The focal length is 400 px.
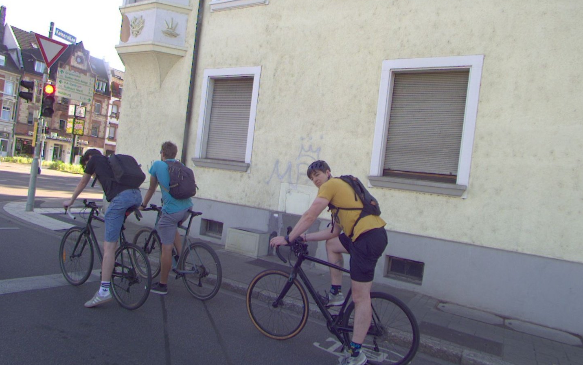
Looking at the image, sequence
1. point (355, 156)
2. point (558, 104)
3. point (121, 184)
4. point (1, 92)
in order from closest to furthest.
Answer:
1. point (121, 184)
2. point (558, 104)
3. point (355, 156)
4. point (1, 92)

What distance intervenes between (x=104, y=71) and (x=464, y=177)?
237ft

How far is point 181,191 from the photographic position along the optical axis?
4882 millimetres

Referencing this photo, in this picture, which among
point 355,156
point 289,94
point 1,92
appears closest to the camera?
point 355,156

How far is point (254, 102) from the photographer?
8.12 metres

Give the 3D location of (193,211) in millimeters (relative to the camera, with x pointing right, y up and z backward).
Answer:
(-1298, -371, -5283)

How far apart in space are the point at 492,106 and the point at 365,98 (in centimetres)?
196

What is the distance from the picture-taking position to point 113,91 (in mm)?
66086

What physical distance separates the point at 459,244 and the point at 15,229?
26.6 ft

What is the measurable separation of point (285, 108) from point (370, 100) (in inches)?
66.5

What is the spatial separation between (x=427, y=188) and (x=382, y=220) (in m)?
2.94

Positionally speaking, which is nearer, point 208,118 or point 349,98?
point 349,98

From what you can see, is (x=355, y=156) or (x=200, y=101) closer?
(x=355, y=156)

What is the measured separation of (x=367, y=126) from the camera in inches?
275

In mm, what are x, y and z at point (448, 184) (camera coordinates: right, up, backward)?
(2455, -27, -6402)

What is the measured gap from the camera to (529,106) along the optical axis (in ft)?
19.3

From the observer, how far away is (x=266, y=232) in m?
7.77

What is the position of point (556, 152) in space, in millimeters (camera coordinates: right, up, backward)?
(3646, 393, -5708)

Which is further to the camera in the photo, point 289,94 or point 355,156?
point 289,94

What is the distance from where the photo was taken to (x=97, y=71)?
215ft

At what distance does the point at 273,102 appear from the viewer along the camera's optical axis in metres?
7.91

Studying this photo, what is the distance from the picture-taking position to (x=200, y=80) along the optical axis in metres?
8.91

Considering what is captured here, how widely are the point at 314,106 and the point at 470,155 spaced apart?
9.17 feet
